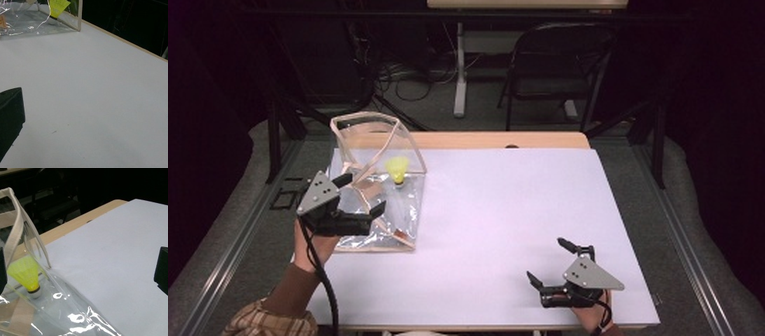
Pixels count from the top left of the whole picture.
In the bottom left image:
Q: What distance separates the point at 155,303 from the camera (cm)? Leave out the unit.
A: 29
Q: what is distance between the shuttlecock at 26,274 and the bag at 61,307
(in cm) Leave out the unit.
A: 9
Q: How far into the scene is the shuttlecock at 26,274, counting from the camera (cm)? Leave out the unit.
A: 28
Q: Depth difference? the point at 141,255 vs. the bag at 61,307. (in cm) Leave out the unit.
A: 11
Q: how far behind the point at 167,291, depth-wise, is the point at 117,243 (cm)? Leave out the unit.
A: 35
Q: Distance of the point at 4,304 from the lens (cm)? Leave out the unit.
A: 28
